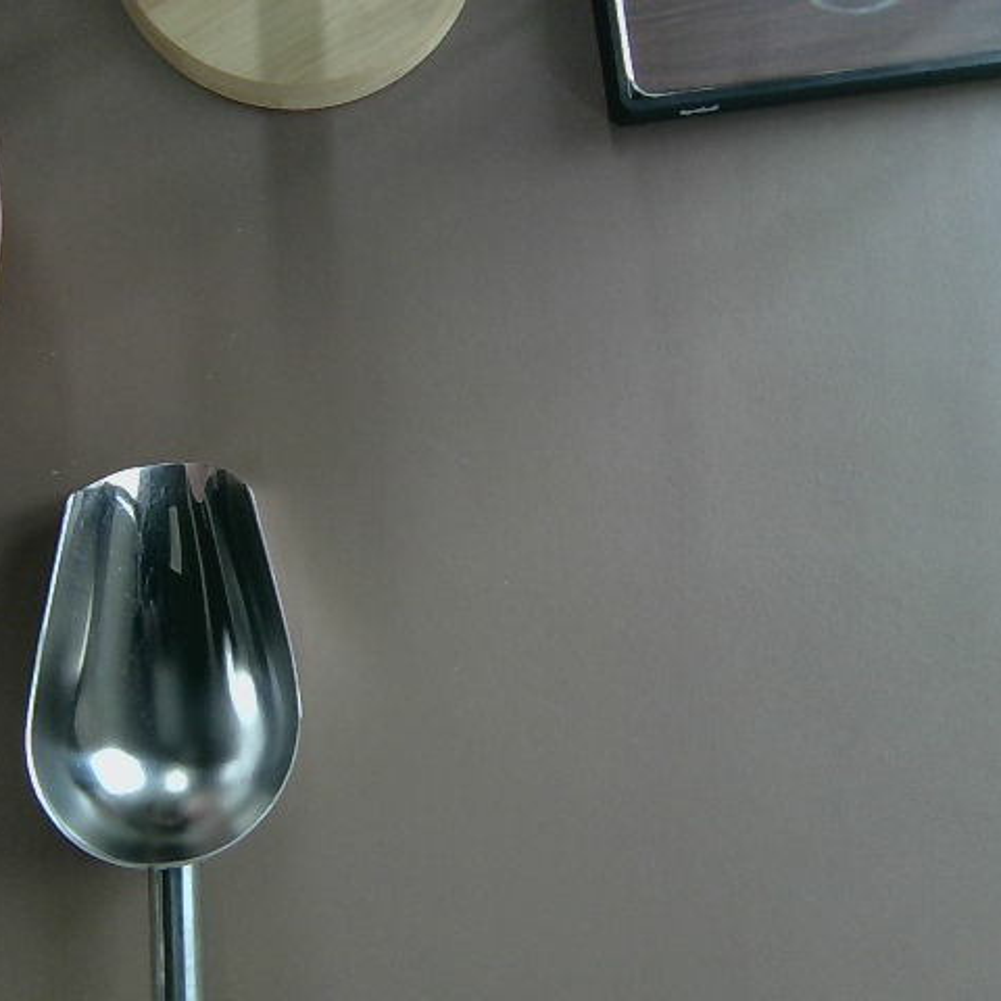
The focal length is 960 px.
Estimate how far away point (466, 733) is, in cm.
38.9
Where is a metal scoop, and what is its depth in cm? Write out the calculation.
Pixel: (163, 707)
Edge pixels: (30, 709), (294, 751)
Apparent size = √((294 − 30)² + (751 − 709)²) = 267 px
Actual size ≈ 9.7 cm
Distance = focal length × actual size / apparent size = 960 × 9.7 / 267 = 34.9 cm
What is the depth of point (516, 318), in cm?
39.4
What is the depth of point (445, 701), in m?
0.389
